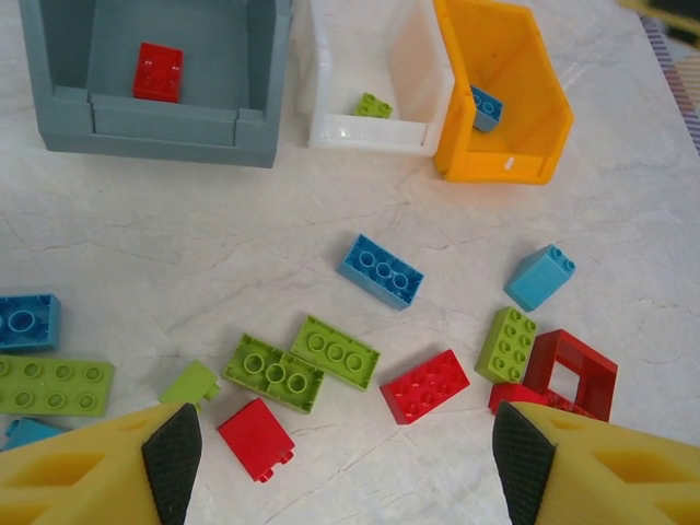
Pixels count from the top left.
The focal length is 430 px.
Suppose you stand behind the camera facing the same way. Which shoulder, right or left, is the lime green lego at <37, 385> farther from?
Right.
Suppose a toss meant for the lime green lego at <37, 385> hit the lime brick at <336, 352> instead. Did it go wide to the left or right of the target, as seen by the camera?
Right.
